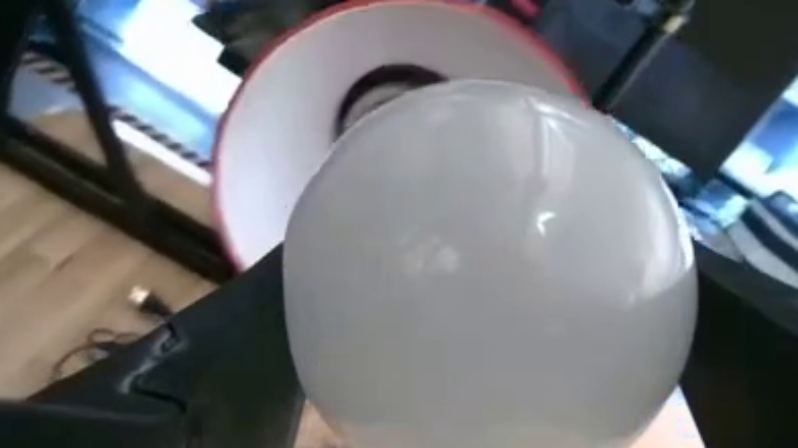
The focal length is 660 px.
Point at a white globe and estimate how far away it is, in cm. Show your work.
Location: (491, 284)
Edges: (286, 291), (695, 291)
Apparent size = 695 - 286 = 409 px
Actual size: about 5.3 cm
Depth = focal length * actual size / apparent size = 660 * 5.3 / 409 = 8.6 cm
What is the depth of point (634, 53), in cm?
148.0
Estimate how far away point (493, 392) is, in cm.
8.0
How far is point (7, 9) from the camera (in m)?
0.71
